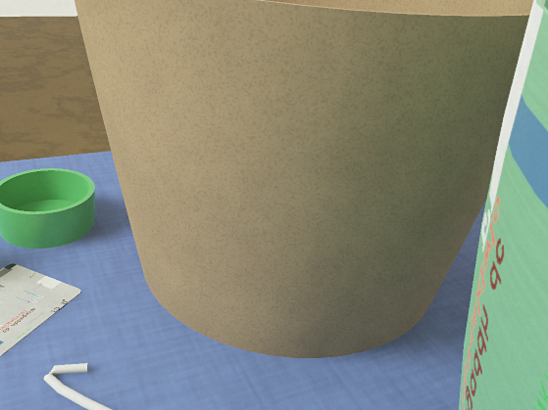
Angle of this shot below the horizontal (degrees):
29°
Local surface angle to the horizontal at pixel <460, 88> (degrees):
81°
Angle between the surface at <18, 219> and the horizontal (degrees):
88°
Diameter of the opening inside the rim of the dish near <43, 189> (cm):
5.8 centimetres
